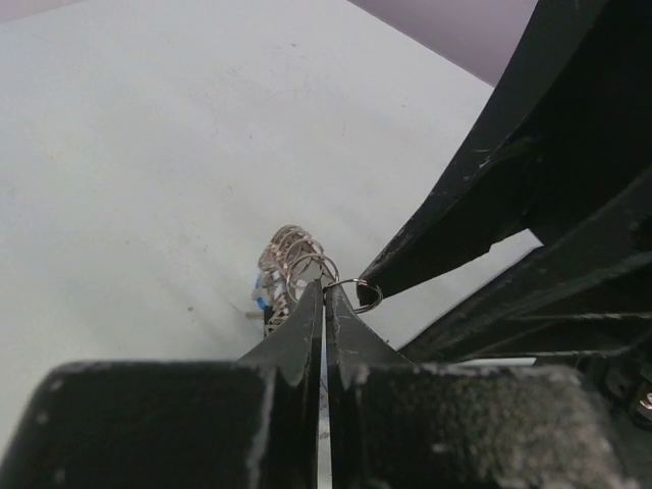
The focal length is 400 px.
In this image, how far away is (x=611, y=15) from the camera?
0.313ft

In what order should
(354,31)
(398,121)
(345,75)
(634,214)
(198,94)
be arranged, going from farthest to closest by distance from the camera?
(354,31) > (345,75) > (398,121) > (198,94) > (634,214)

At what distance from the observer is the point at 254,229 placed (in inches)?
14.95

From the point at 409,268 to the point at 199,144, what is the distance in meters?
0.35

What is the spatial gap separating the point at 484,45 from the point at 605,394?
0.52m

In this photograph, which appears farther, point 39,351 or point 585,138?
point 39,351

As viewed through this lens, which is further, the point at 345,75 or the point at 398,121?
the point at 345,75

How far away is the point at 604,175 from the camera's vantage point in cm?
11.0

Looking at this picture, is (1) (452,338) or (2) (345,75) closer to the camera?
(1) (452,338)

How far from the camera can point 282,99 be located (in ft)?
1.61

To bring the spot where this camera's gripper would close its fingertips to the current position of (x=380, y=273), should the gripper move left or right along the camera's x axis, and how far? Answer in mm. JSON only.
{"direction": "right", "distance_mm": 20}

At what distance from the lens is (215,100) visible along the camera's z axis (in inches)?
18.46

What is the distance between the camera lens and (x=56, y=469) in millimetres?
30

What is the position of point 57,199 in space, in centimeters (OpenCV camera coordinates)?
(-25.0, -4.5, 36.3)

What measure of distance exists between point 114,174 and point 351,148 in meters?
0.25

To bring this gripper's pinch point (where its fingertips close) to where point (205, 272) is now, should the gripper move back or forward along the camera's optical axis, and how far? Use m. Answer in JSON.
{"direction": "forward", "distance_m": 0.198}

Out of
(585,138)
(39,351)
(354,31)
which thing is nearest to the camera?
(585,138)

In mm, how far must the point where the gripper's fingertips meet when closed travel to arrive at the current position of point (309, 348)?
61

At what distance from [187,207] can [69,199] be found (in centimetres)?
10.6

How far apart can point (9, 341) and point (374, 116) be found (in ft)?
1.41

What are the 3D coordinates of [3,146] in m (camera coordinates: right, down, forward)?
(-0.318, -0.099, 0.384)

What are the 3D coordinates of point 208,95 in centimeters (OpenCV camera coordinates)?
(-14.5, -18.2, 47.3)

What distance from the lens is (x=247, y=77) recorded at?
50.1cm

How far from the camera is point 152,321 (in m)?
0.32

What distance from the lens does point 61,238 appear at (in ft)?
1.12

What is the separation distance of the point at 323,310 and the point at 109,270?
0.921 ft

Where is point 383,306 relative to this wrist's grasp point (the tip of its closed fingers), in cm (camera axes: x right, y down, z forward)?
(5.0, 3.5, 20.8)
